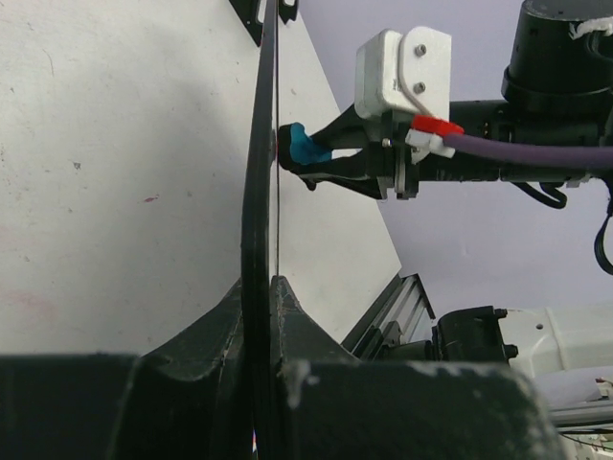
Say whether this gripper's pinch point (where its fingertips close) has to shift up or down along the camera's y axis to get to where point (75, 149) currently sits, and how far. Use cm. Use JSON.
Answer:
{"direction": "up", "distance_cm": 6.9}

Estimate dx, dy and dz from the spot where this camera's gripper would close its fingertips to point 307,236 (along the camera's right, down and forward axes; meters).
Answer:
(0.016, -0.012, 0.330)

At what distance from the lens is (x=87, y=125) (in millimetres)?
260

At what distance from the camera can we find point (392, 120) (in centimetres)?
21.5

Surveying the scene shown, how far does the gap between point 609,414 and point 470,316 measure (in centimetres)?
41.8

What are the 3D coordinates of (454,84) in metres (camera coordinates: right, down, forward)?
(0.244, -0.240, 0.702)

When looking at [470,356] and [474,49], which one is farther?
[474,49]

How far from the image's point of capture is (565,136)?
26.8 centimetres

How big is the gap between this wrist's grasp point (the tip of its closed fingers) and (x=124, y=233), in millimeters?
150

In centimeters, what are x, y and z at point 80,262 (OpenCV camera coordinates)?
(-12.7, 1.8, 22.5)

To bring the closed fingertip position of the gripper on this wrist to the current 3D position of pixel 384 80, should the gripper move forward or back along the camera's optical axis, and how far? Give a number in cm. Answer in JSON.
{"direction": "forward", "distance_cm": 6.3}

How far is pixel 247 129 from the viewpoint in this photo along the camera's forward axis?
44.1cm

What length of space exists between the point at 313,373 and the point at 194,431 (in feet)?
0.10

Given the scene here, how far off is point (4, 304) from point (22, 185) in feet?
0.21

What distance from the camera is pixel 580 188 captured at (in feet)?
2.18

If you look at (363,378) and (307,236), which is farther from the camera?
(307,236)

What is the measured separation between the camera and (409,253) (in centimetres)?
80.0

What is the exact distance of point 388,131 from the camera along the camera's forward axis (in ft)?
0.72

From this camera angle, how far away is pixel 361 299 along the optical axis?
557mm

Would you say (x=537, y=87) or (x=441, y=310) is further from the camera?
(x=441, y=310)

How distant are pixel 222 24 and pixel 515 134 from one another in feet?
1.15

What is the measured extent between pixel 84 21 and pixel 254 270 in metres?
0.30

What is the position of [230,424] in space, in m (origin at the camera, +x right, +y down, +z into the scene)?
(-0.014, 0.035, 0.073)

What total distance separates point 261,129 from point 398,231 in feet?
2.33

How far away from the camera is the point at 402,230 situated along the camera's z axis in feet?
2.60

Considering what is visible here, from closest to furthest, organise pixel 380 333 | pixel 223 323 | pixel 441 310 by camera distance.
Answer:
pixel 223 323 < pixel 380 333 < pixel 441 310

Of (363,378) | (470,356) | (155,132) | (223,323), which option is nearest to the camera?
(363,378)
